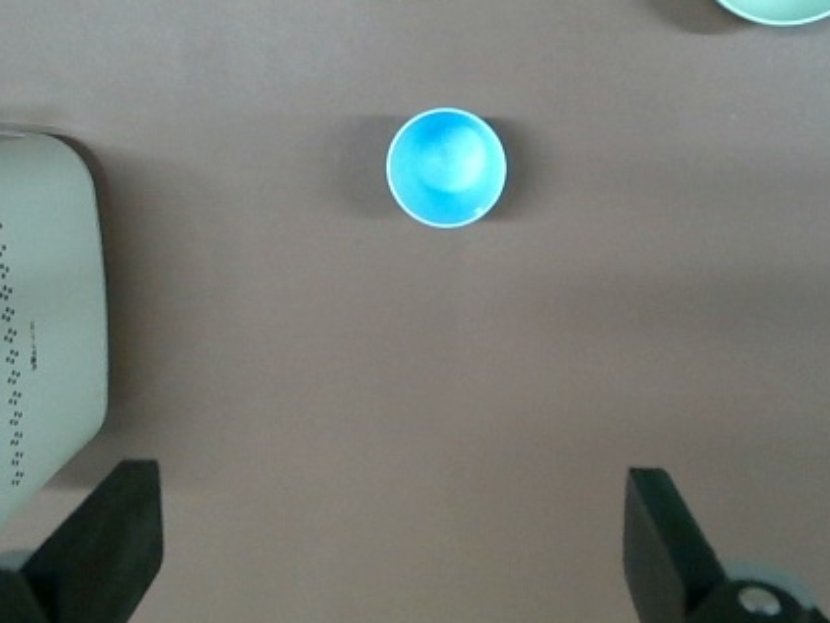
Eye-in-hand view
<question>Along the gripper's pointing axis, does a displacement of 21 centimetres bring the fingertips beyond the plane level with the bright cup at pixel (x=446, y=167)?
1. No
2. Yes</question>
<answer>1</answer>
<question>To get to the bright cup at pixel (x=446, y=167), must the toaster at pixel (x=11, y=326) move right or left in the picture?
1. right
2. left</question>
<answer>1</answer>
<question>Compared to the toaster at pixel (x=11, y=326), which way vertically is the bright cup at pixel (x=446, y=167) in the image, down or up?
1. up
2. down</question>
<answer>1</answer>
